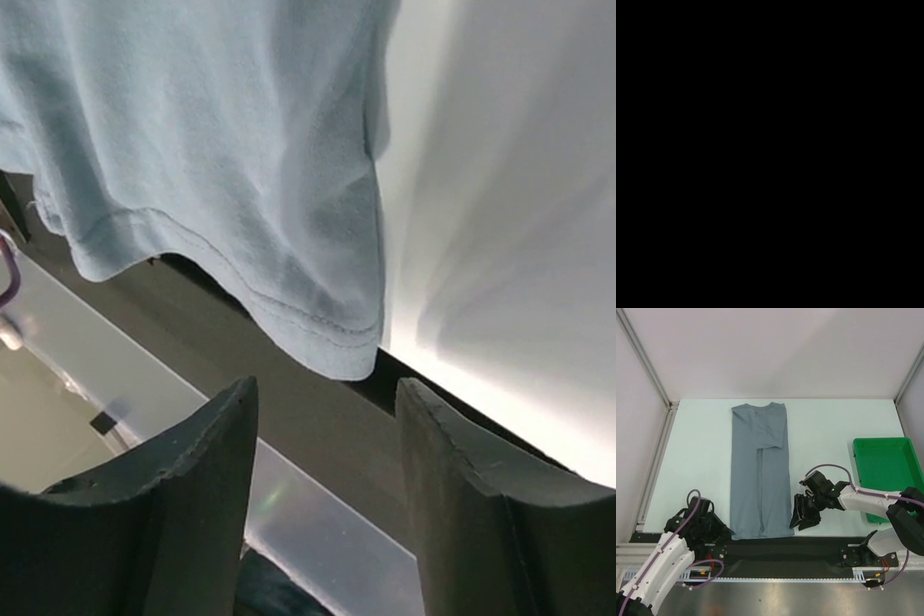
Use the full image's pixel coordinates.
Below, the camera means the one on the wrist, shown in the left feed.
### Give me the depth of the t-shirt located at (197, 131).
Around 5.4 in.

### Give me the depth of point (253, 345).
Around 9.3 in.

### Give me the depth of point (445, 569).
Around 3.8 in.

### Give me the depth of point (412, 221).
Around 4.9 in.

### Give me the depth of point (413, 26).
Around 3.7 in.

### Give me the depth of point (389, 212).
Around 5.0 in.

